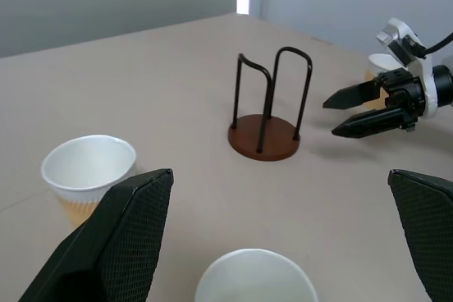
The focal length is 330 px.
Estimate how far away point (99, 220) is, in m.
0.067
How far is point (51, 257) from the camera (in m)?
0.061
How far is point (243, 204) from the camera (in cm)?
35.0
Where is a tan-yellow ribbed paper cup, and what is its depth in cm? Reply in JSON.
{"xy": [80, 169], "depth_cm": 27.8}
